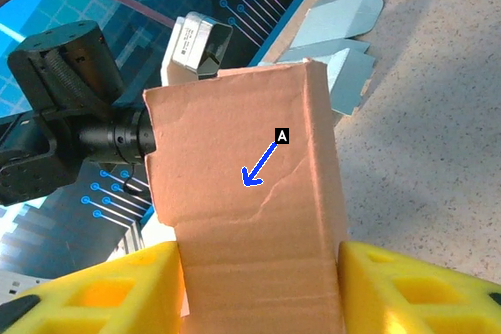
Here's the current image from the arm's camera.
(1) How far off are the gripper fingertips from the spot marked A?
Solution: 2.3 cm
